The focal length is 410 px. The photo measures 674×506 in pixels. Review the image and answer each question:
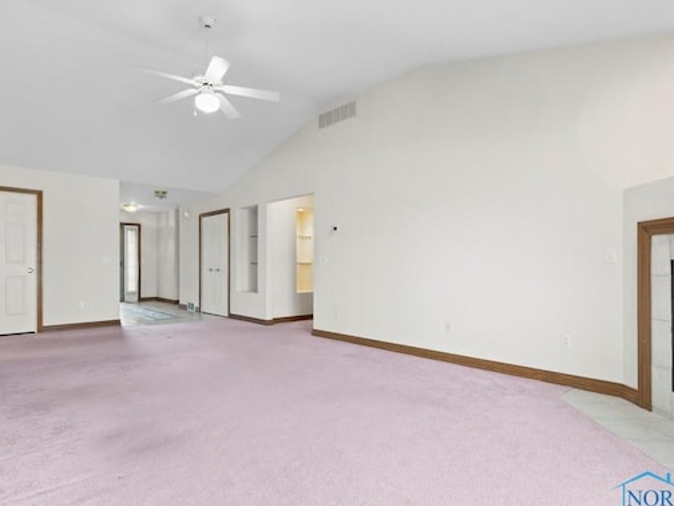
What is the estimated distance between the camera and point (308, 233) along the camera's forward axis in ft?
25.6

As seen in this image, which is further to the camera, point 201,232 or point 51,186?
point 201,232

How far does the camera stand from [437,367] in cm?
416

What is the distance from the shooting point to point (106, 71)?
445cm

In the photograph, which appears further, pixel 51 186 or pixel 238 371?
pixel 51 186

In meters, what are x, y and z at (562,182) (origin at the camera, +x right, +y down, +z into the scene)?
(1.97, -0.61, 3.57)

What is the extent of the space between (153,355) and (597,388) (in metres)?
4.38

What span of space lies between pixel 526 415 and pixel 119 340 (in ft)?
16.4

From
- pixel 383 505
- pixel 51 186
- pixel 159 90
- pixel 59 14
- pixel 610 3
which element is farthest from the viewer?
pixel 51 186

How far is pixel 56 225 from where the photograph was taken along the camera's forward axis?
6.28 metres

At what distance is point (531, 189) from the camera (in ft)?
12.4

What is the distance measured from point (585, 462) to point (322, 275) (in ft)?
13.4

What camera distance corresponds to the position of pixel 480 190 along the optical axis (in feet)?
13.6

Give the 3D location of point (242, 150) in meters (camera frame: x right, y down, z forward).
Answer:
(-1.54, -1.67, 6.66)

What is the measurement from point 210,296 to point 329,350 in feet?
13.4

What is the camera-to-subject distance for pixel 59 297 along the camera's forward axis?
631cm

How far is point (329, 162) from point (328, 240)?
1.10m

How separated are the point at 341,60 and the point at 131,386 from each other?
12.4 feet

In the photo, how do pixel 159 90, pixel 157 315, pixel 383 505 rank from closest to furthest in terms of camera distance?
pixel 383 505 → pixel 159 90 → pixel 157 315

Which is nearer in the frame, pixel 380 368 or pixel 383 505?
pixel 383 505

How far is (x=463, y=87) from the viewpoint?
4286mm

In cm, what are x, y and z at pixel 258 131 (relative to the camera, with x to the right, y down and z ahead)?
(-120, -185, 623)

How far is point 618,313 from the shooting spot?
10.8 feet
